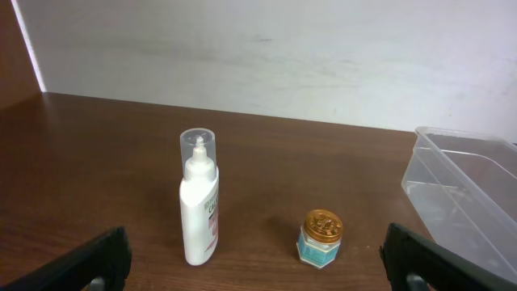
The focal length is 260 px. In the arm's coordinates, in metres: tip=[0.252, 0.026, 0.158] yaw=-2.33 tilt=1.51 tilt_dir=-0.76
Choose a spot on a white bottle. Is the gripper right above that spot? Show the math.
White bottle: pixel (199, 182)
Where the gripper would land: below the image
Gap right in the image ≈ -0.044 m
Gap up in the image ≈ 0.115 m
Image right, in the arm's axes = (cos(yaw), sin(yaw)) = (cos(-2.33), sin(-2.33)) = (-0.688, -0.725)
Image up, in the arm's axes = (-sin(yaw), cos(yaw)) = (0.725, -0.688)
Move = gap right · image right + gap up · image up = -0.044 · (-0.688, -0.725) + 0.115 · (0.725, -0.688) = (0.114, -0.047) m
Goal = tip + move = (0.252, 0.026) + (0.114, -0.047) = (0.366, -0.021) m
Length of the move = √(0.114² + (-0.047)²) = 0.123 m
Lined up (within 0.02 m)? 0.123 ≥ 0.02, so no
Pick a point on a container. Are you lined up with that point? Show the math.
Container: pixel (460, 180)
Where the gripper would land: below the image
Gap right in the image ≈ 0.237 m
Gap up in the image ≈ 0.173 m
Image right, in the arm's axes = (cos(yaw), sin(yaw)) = (cos(-2.33), sin(-2.33)) = (-0.688, -0.725)
Image up, in the arm's axes = (-sin(yaw), cos(yaw)) = (0.725, -0.688)
Move = gap right · image right + gap up · image up = 0.237 · (-0.688, -0.725) + 0.173 · (0.725, -0.688) = (-0.038, -0.291) m
Goal = tip + move = (0.252, 0.026) + (-0.038, -0.291) = (0.214, -0.265) m
Length of the move = √((-0.038)² + (-0.291)²) = 0.293 m
Lined up (within 0.02 m)? 0.293 ≥ 0.02, so no
